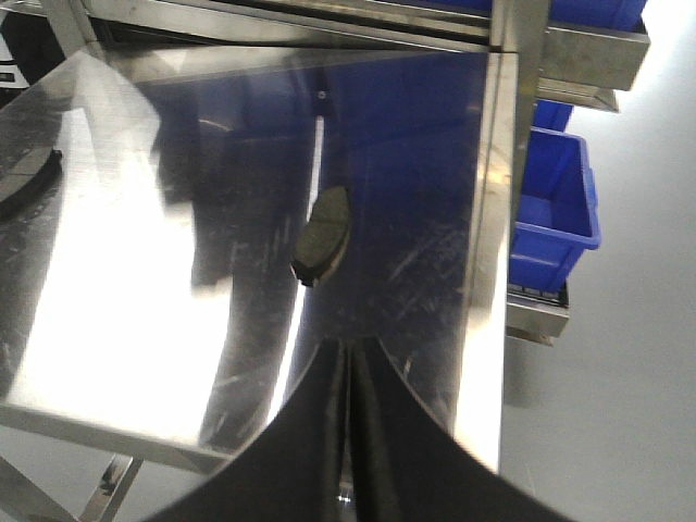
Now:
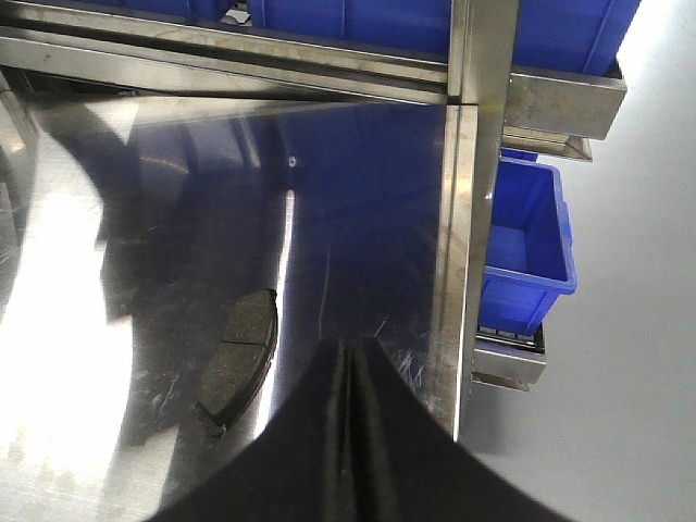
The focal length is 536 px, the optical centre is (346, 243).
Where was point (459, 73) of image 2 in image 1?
[501, 25]
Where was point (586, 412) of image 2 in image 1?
[605, 369]
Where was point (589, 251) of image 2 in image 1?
[612, 225]
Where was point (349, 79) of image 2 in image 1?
[400, 31]
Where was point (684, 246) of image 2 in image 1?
out of view
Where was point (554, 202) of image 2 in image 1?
[580, 169]
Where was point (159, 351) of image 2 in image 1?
[255, 230]
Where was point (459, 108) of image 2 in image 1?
[500, 55]
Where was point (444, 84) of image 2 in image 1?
[486, 37]
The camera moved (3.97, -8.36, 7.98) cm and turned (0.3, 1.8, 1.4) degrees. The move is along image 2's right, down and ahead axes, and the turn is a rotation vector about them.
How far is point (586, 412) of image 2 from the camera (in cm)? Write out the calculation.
Match in image 1: (605, 369)
Lens distortion: small
Corrected for the turn = (605, 369) rotated by (-0.3, -1.8, -1.4) degrees = (588, 364)
Shift in y = 364 − 412 = -48 px
Pixels from centre = 364 − 243 = 121 px
Depth = (focal length × move down − pixels from centre × move ahead) ÷ shift = (536 × (-8.36) − 121 × 7.98) ÷ (-48) = (-4480.96 − 965.58) ÷ (-48) = -5446.54 ÷ (-48) = 113.5 cm
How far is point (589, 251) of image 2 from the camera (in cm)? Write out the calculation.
Match in image 1: (612, 225)
Lens distortion: small
Corrected for the turn = (612, 225) rotated by (-0.3, -1.8, -1.4) degrees = (591, 222)
Shift in y = 222 − 251 = -29 px
Pixels from centre = 222 − 243 = -21 px
Depth = (focal length × move down − pixels from centre × move ahead) ÷ shift = (536 × (-8.36) − (-21) × 7.98) ÷ (-29) = (-4480.96 − (-167.58)) ÷ (-29) = -4313.38 ÷ (-29) = 148.7 cm
